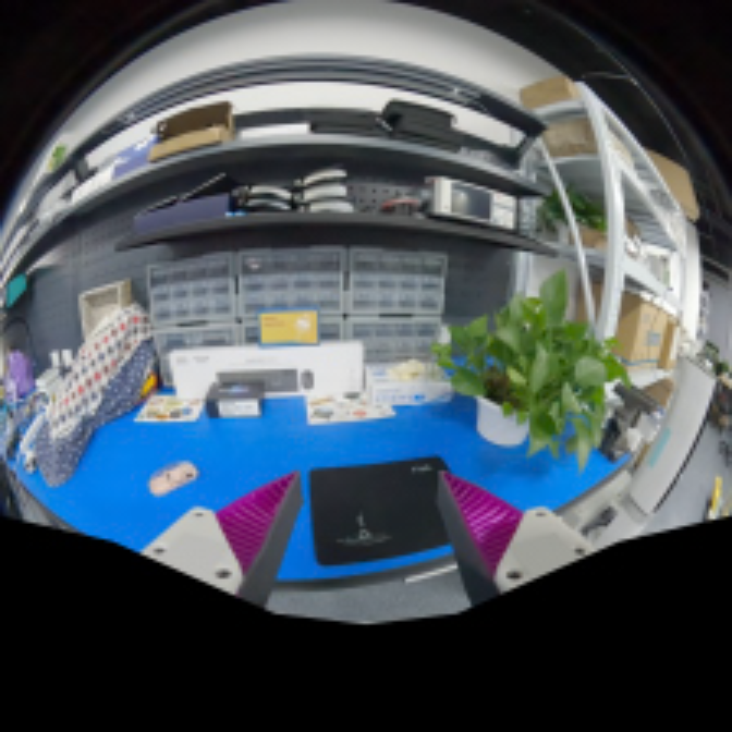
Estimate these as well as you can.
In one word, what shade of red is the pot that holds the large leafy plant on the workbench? White.
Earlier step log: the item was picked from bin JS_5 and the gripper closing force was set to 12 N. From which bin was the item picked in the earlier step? The item was picked from bin JS_5.
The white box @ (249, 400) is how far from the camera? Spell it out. sixty-three centimetres
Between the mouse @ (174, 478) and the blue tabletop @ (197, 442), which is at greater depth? the blue tabletop
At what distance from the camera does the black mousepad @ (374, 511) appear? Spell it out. forty-one centimetres
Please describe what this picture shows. A two-fingered gripper is positioned over a blue workbench holding a black mat, a leafy potted plant, boxes and a patterned cloth item, with storage drawers and shelves behind it.
